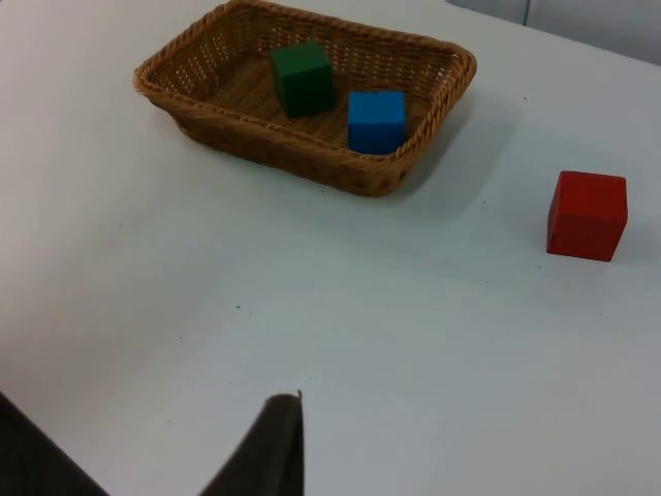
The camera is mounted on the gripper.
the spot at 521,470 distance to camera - 39.8 centimeters.
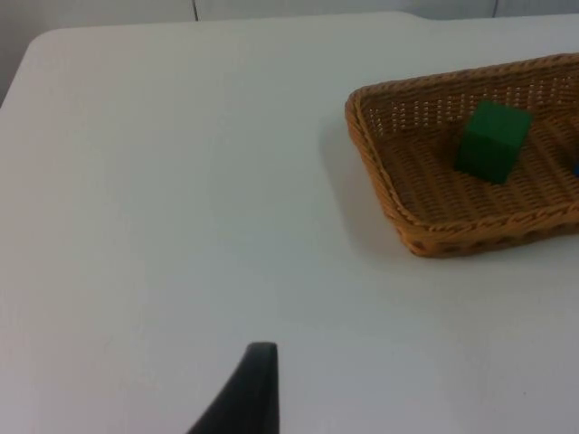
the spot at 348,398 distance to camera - 40.6 centimeters.
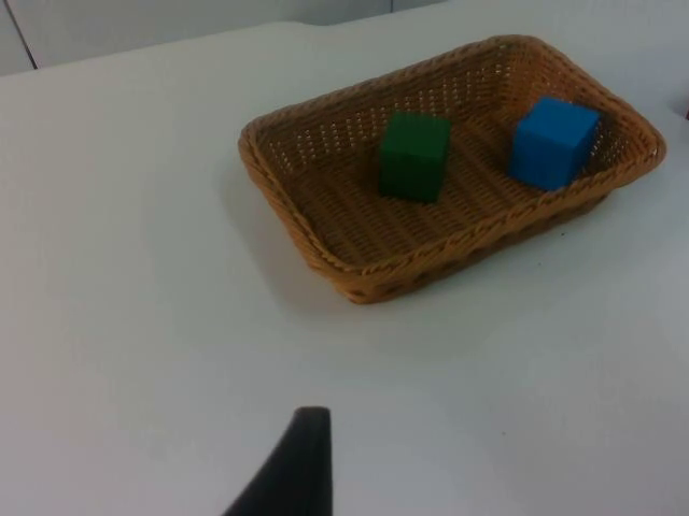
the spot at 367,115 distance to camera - 56.1 centimeters.
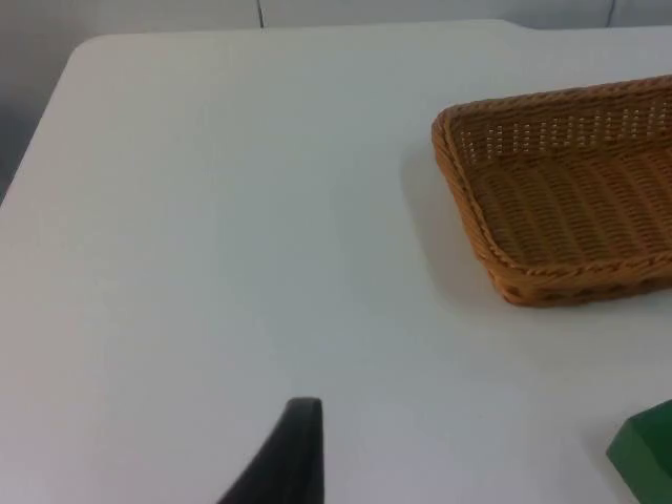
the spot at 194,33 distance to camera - 74.4 centimeters.
